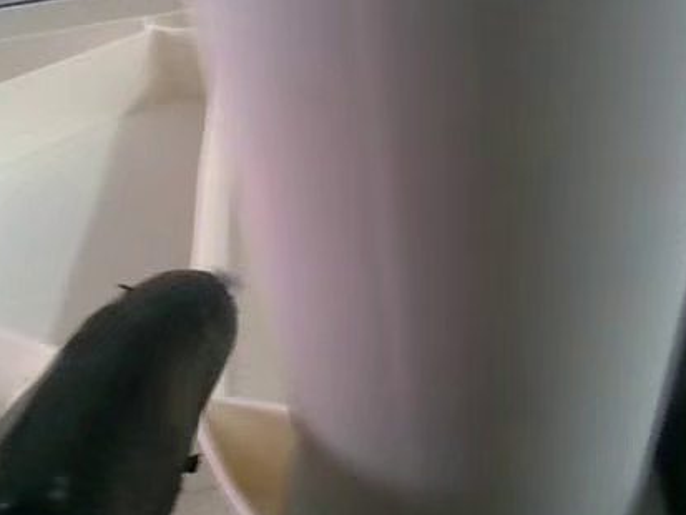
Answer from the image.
The camera sees the spot at [341, 376] at a depth of 6.5 cm.
Between the spot at [346, 382] and the spot at [25, 186], the one that comes first in depth is the spot at [346, 382].
The Euclidean distance from the spot at [346, 382] to the spot at [381, 364] measures 0.6 cm.
Checking the spot at [193, 299] against the spot at [381, 364], the one with less depth is the spot at [381, 364].
